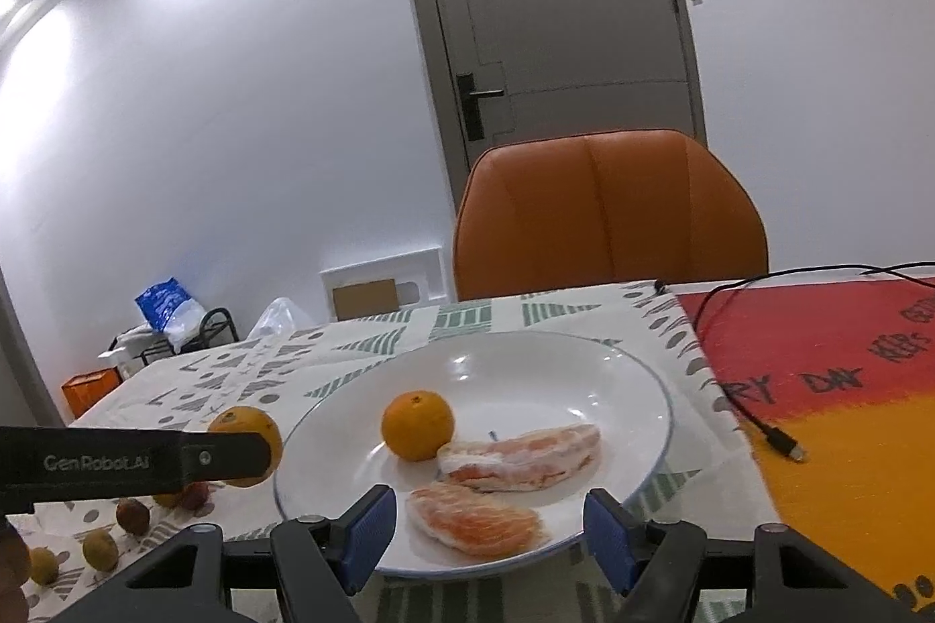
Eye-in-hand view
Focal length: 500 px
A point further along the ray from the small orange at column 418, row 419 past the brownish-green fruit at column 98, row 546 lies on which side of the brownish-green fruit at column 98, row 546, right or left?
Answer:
left
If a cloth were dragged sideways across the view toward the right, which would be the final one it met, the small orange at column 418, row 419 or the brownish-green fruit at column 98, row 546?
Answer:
the small orange
